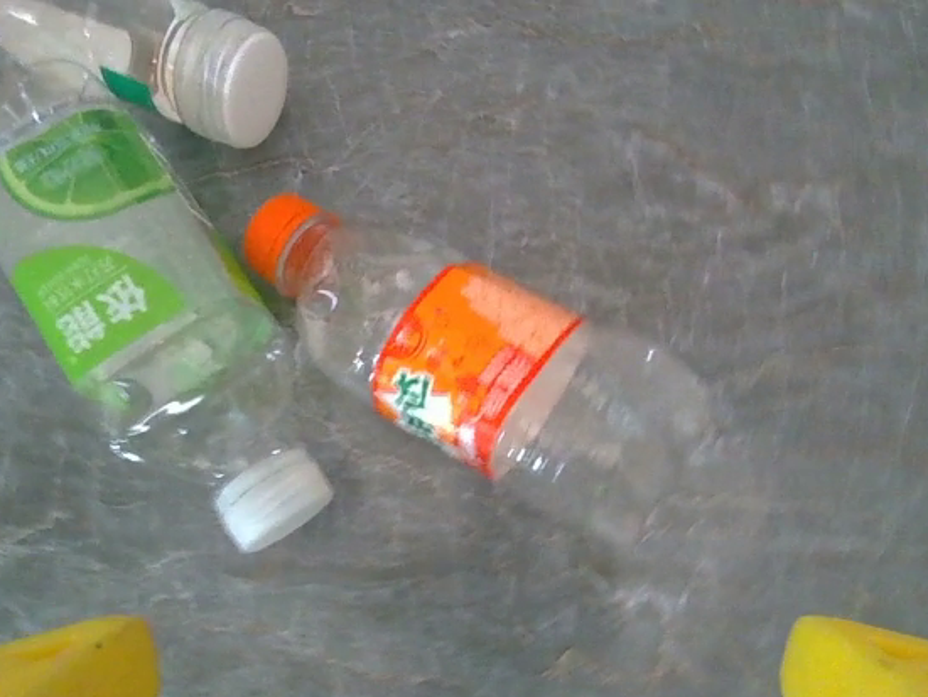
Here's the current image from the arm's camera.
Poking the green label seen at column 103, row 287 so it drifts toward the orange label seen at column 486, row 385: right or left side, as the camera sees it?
left
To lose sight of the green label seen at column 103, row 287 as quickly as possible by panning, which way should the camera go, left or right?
right
